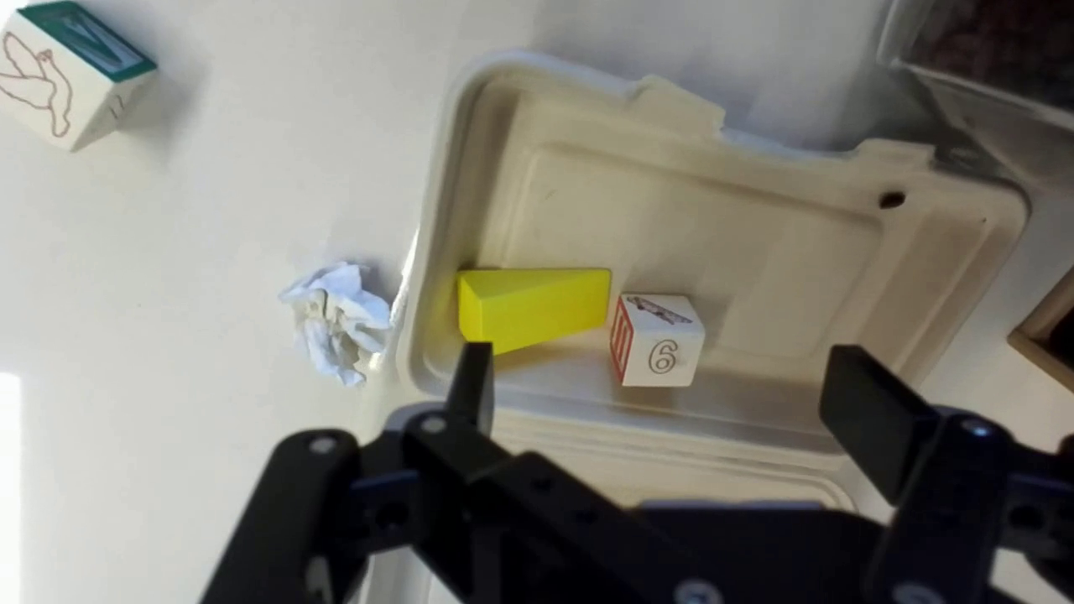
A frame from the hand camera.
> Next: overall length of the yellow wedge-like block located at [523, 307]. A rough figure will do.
Roughly 64 mm
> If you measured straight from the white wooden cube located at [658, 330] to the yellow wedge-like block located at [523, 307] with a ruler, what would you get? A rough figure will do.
Roughly 54 mm
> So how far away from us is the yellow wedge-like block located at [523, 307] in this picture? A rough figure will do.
Roughly 248 mm
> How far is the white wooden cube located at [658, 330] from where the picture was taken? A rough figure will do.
Roughly 245 mm
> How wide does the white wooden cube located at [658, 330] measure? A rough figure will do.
Roughly 40 mm
